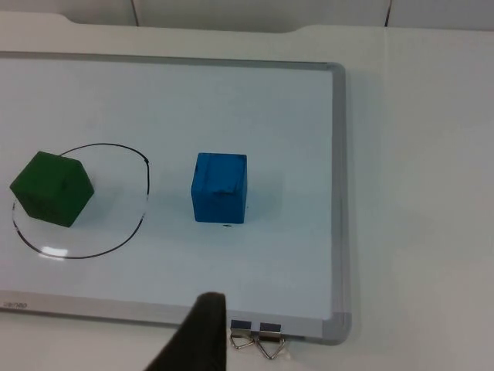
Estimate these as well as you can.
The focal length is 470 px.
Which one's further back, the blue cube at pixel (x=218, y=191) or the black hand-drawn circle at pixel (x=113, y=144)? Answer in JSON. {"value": "black hand-drawn circle"}
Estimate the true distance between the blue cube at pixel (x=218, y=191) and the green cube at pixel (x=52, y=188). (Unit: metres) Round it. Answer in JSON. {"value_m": 0.16}
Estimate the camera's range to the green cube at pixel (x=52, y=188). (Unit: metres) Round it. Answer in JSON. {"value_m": 0.45}
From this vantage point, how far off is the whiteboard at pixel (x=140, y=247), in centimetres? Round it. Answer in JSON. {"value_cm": 46}
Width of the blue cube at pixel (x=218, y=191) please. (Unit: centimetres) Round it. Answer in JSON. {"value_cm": 5}
